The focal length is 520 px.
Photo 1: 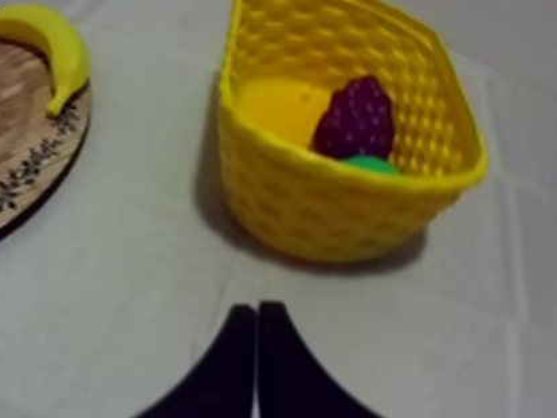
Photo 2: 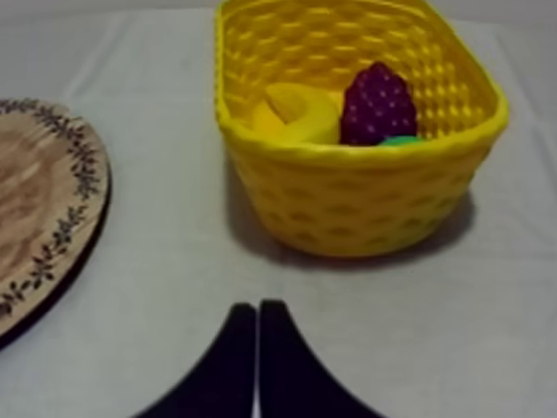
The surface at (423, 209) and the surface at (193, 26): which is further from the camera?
The surface at (193, 26), I'd say.
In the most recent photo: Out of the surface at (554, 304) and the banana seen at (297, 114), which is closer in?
Should be the surface at (554, 304).
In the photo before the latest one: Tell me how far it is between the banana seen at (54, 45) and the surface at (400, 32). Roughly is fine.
Somewhere around 29 cm.
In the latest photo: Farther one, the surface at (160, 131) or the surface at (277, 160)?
The more distant is the surface at (160, 131).
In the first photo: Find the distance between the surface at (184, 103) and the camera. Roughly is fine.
42 cm, roughly.
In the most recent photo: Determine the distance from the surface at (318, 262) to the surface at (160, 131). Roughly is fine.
Best guess: 19 cm.
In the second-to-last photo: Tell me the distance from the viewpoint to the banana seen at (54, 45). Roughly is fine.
Estimated at 38 cm.
